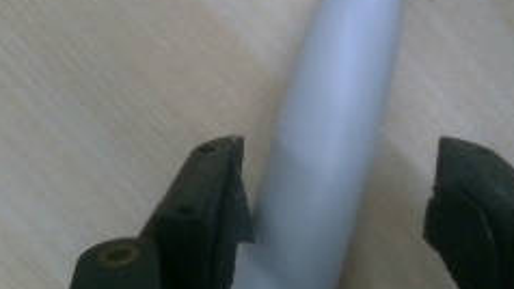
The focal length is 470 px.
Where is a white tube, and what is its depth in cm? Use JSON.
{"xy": [314, 184], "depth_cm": 11.3}
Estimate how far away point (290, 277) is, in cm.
10.0
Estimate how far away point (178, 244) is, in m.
0.068
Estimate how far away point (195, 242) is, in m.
0.068
